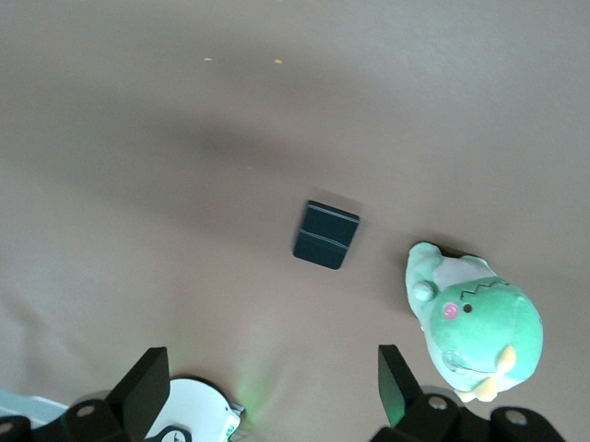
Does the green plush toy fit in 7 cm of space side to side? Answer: no
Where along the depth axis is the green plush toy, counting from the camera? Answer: 32.4 cm
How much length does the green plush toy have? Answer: 18.5 cm
